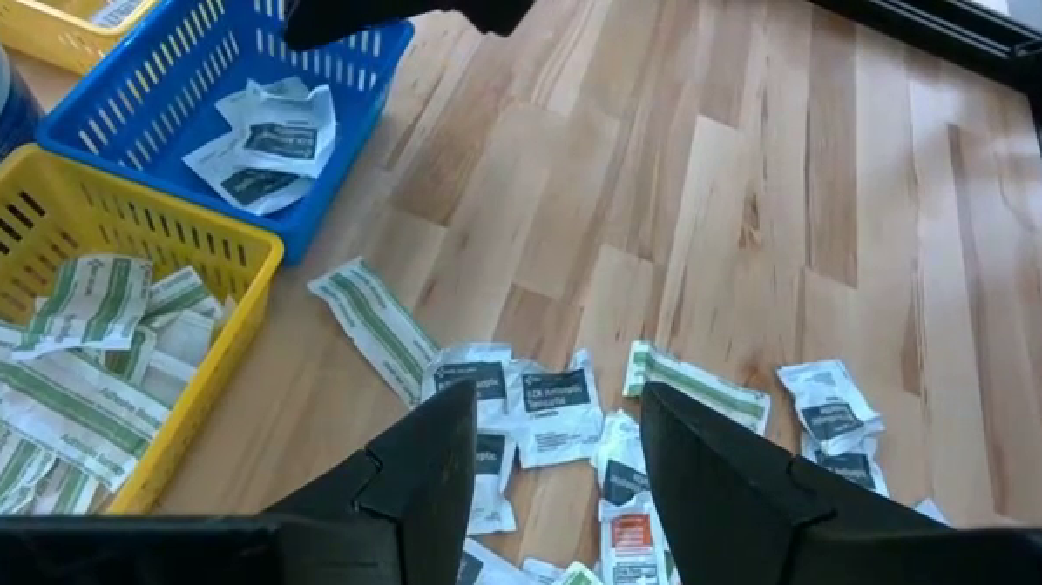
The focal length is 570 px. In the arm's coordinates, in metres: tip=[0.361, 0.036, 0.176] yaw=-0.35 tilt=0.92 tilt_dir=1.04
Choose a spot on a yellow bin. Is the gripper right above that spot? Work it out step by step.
Yellow bin: pixel (51, 211)
Where the gripper would land: (451, 553)
Gap right in the image ~ -0.187 m
Gap up in the image ~ 0.125 m
Image right, in the arm's axes = (cos(yaw), sin(yaw)) = (cos(-0.35), sin(-0.35)) = (0.939, -0.343)
Image up, in the arm's axes = (-sin(yaw), cos(yaw)) = (0.343, 0.939)
Move = gap right * image right + gap up * image up = -0.187 * (0.939, -0.343) + 0.125 * (0.343, 0.939) = (-0.133, 0.182) m
New position = tip + move = (0.361, 0.036) + (-0.133, 0.182) = (0.228, 0.218) m
Distance to move = sqrt((-0.133)**2 + 0.182**2) = 0.225 m
Lined up (within 0.02 m)? 0.225 >= 0.02, so no
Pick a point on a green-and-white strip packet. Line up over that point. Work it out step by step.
Green-and-white strip packet: pixel (396, 347)
Where the gripper would land: (451, 553)
Gap right in the image ~ -0.034 m
Gap up in the image ~ 0.094 m
Image right, in the arm's axes = (cos(yaw), sin(yaw)) = (cos(-0.35), sin(-0.35)) = (0.939, -0.343)
Image up, in the arm's axes = (-sin(yaw), cos(yaw)) = (0.343, 0.939)
Move = gap right * image right + gap up * image up = -0.034 * (0.939, -0.343) + 0.094 * (0.343, 0.939) = (0.000, 0.100) m
New position = tip + move = (0.361, 0.036) + (0.000, 0.100) = (0.361, 0.136) m
Distance to move = sqrt(0.000**2 + 0.100**2) = 0.100 m
Lined up already (within 0.02 m)? 0.100 >= 0.02, so no
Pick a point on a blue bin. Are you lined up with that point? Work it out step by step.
Blue bin: pixel (136, 115)
Where the gripper would land: (451, 553)
Gap right in the image ~ -0.171 m
Gap up in the image ~ 0.185 m
Image right, in the arm's axes = (cos(yaw), sin(yaw)) = (cos(-0.35), sin(-0.35)) = (0.939, -0.343)
Image up, in the arm's axes = (-sin(yaw), cos(yaw)) = (0.343, 0.939)
Move = gap right * image right + gap up * image up = -0.171 * (0.939, -0.343) + 0.185 * (0.343, 0.939) = (-0.097, 0.232) m
New position = tip + move = (0.361, 0.036) + (-0.097, 0.232) = (0.264, 0.268) m
Distance to move = sqrt((-0.097)**2 + 0.232**2) = 0.251 m
Lined up (within 0.02 m)? 0.251 >= 0.02, so no
